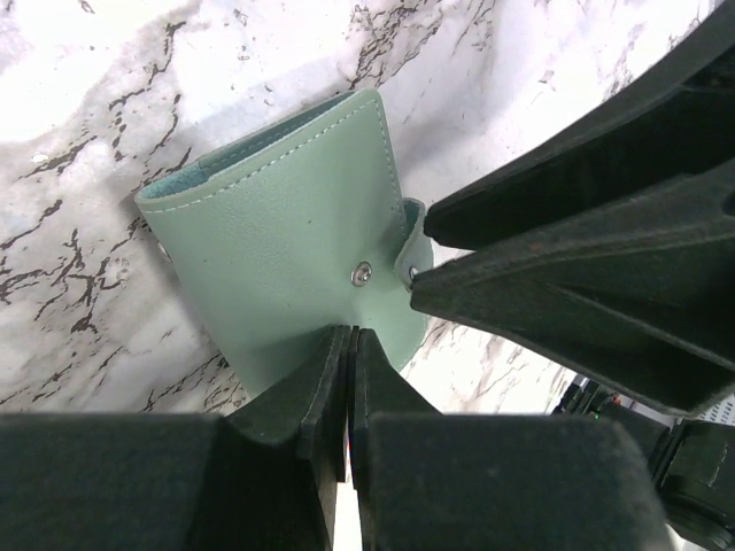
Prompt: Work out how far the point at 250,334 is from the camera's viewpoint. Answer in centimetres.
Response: Approx. 12.9 centimetres

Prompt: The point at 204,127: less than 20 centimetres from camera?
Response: Yes

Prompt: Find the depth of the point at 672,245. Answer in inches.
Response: Approx. 3.5 inches

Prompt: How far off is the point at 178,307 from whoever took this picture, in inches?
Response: Approx. 5.1 inches

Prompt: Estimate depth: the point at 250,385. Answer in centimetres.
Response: Approx. 14.0 centimetres

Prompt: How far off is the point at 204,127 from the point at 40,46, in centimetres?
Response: Approx. 3.7 centimetres

